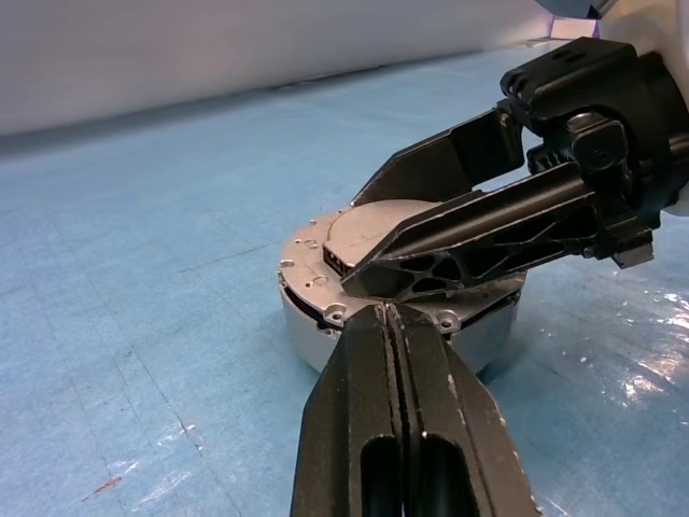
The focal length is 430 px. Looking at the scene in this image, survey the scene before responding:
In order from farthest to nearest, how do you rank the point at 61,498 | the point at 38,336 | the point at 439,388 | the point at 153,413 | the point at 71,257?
the point at 71,257 → the point at 38,336 → the point at 153,413 → the point at 61,498 → the point at 439,388

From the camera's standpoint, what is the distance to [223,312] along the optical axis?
0.216 m

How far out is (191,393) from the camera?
174 millimetres

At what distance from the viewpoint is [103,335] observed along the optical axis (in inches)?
8.06

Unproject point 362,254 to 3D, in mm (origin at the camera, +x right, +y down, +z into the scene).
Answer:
(5, -2, 137)

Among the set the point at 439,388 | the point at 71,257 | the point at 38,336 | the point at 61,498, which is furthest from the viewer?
the point at 71,257

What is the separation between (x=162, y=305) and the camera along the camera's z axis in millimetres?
223

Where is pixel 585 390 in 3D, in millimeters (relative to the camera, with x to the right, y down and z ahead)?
(95, 51, 167)

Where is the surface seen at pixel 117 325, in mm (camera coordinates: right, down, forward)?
(-114, 32, 210)

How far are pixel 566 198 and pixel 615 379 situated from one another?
0.106 meters

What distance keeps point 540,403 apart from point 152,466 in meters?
0.145

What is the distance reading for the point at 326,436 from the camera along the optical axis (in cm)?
6.1

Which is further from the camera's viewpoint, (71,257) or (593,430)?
(71,257)

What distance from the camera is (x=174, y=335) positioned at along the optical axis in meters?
0.203

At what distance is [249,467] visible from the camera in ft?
0.481

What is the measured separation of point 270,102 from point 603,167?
470 mm

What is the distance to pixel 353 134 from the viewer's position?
427 millimetres

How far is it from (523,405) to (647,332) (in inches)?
3.22

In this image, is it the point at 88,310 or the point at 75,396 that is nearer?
the point at 75,396

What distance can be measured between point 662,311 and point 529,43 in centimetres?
78.0

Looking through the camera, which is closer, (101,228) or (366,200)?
(366,200)

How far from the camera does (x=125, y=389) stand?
17.6 cm

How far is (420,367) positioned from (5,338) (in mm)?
225
